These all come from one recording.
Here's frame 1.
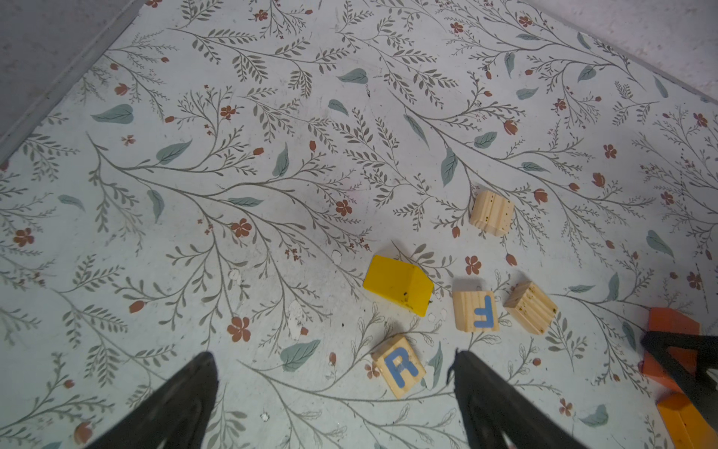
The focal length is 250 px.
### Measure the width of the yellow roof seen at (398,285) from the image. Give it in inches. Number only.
1.2

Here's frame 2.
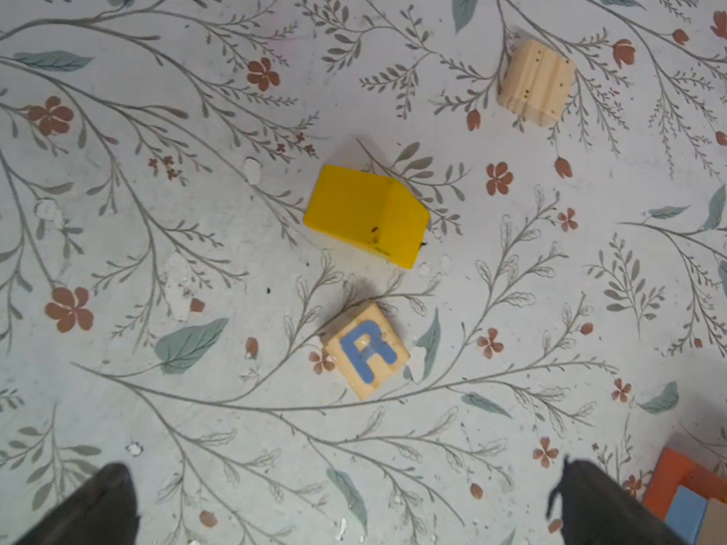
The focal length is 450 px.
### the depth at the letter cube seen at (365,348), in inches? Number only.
8.0

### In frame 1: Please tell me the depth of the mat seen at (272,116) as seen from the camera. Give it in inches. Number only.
9.6

